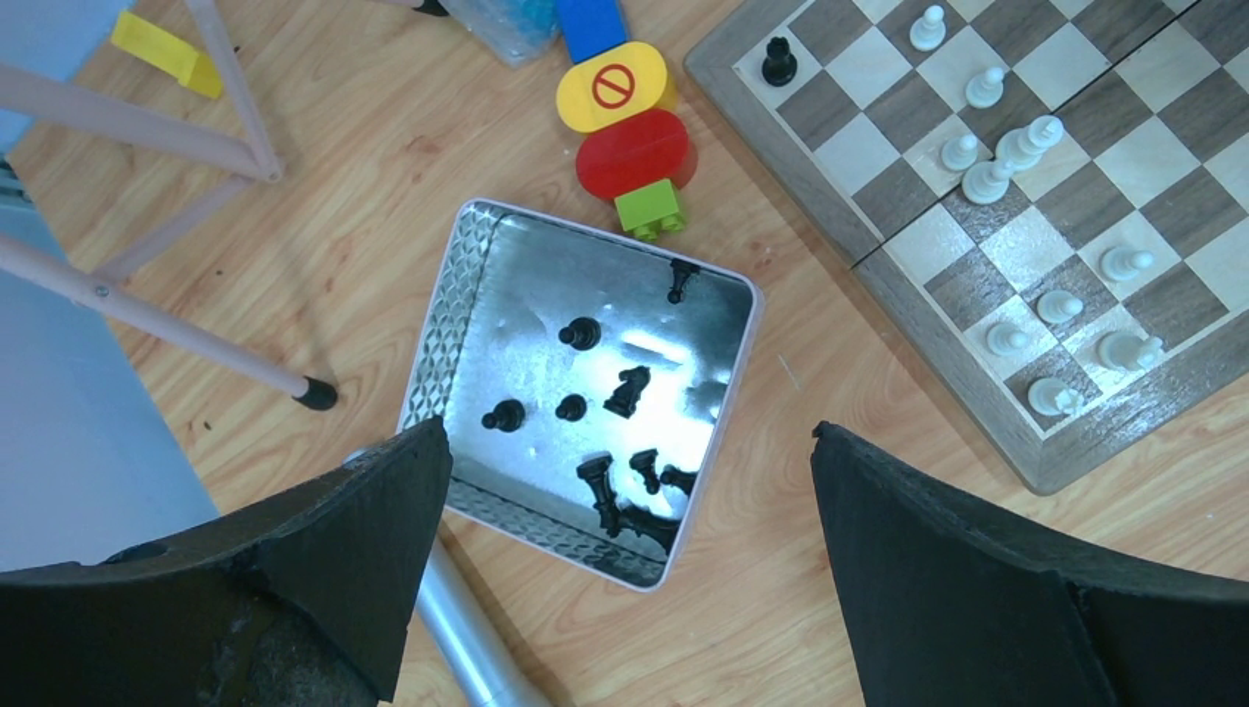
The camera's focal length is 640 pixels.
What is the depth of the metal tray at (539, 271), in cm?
36.0
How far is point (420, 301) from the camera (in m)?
0.41
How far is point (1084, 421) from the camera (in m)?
0.30
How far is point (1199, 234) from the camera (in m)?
0.28
